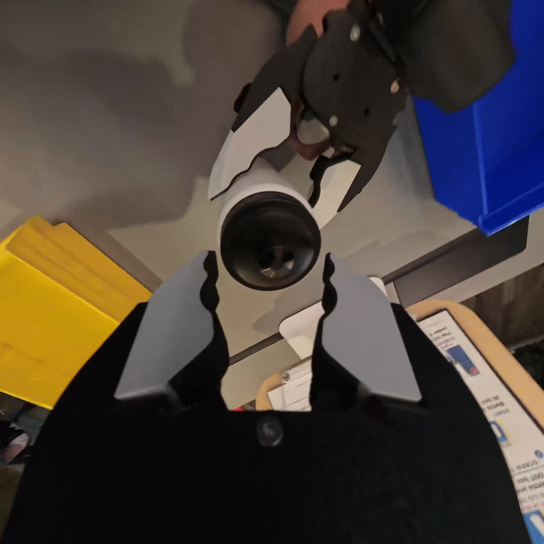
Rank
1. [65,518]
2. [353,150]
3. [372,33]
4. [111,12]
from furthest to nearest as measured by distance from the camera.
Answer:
[111,12] → [353,150] → [372,33] → [65,518]

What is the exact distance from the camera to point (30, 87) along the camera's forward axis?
23.4cm

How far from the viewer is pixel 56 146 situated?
0.262 m

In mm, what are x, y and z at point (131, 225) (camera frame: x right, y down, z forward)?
(-199, -66, 322)

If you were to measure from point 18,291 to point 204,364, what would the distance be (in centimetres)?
45.9

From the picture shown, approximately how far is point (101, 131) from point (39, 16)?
0.092 m

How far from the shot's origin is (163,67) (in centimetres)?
24.0

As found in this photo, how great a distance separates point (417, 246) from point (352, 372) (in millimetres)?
429

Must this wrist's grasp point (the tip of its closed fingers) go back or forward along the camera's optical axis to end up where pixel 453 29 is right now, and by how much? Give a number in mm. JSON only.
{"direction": "back", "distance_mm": 68}

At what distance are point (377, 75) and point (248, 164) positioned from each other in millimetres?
99

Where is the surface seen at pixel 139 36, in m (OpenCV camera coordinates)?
(-0.131, -0.233, 0.226)

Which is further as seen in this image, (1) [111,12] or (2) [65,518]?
(1) [111,12]

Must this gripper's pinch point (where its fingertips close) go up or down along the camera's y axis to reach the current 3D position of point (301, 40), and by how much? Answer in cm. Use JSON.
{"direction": "up", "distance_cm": 12.6}

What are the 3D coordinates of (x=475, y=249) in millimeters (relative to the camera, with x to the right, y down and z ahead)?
(387, -43, 434)

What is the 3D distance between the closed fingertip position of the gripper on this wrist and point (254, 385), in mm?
519

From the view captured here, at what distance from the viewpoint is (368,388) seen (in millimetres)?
61

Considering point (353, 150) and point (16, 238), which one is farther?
point (16, 238)

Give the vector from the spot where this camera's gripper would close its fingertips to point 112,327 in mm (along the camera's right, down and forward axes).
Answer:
(-287, 111, 269)

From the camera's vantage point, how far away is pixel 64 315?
38.1cm

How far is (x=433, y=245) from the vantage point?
1.364 ft

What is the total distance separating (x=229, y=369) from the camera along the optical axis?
0.521 m

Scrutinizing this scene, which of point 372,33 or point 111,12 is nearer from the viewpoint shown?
point 372,33

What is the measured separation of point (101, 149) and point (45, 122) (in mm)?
54

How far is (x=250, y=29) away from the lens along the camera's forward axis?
234mm

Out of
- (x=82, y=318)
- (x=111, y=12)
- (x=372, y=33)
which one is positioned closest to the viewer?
(x=372, y=33)

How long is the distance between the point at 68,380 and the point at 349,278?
50.0cm

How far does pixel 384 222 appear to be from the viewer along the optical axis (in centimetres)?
37.8
